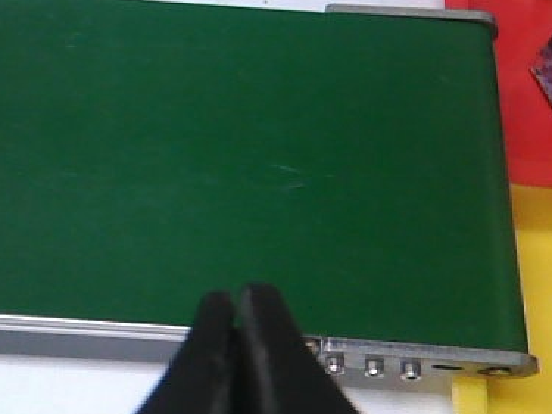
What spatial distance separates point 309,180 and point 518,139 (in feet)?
0.48

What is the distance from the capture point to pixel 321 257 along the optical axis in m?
0.28

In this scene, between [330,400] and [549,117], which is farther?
[549,117]

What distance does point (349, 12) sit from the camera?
32.9cm

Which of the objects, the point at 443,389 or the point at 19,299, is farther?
the point at 443,389

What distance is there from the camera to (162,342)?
0.28 metres

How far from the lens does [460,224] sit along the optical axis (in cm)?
29.4

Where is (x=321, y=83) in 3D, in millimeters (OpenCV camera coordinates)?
(20, -54, 314)

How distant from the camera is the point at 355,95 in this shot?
1.028ft

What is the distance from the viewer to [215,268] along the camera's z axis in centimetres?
28.0

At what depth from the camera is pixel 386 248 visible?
288 mm

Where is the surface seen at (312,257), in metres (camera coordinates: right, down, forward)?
(0.014, 0.019, 0.285)

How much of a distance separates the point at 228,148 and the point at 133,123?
4.2 cm

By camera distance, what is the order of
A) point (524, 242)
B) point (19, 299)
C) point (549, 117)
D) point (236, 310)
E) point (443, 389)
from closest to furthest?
point (236, 310) → point (19, 299) → point (443, 389) → point (524, 242) → point (549, 117)

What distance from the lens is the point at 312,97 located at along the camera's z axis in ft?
1.02

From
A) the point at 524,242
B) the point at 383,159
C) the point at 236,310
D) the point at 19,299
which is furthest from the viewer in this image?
the point at 524,242

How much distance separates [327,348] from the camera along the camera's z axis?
272 millimetres

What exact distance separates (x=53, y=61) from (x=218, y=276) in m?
0.12

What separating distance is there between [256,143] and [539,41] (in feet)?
0.66

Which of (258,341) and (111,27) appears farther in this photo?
(111,27)

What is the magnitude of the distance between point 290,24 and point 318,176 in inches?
2.97

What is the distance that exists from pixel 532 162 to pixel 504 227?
6.8 centimetres

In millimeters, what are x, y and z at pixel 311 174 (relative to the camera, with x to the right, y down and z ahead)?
(14, -13, 298)
